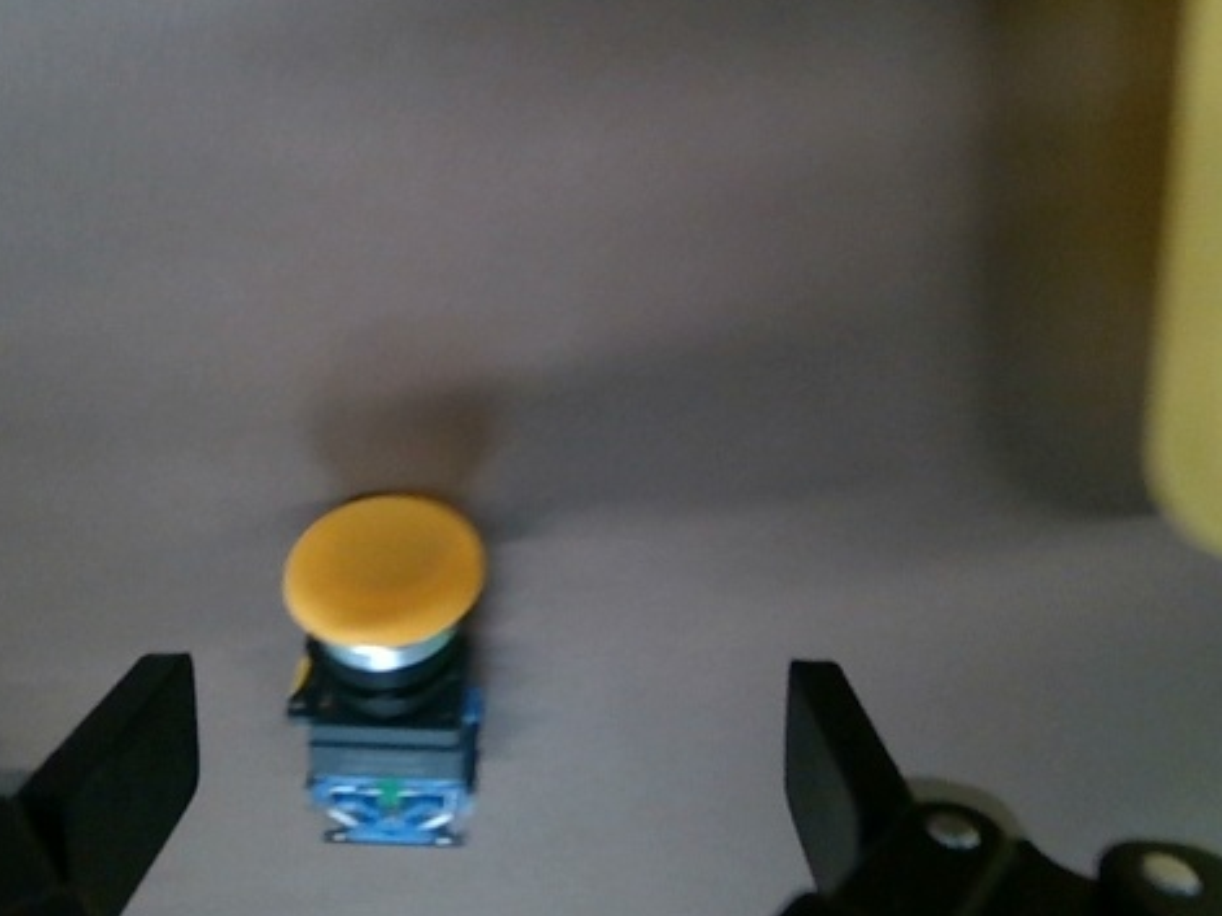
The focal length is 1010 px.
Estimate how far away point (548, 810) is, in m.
0.259
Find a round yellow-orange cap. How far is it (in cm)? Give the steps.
Pixel: (387, 572)
Edges: (286, 569), (483, 569)
Size in the image = 483 - 286 = 197 px
Real size ≈ 3.8 cm
Depth = focal length × real size / size in the image = 1010 × 3.8 / 197 = 19.5 cm
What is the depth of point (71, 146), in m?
0.178
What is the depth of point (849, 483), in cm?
21.2
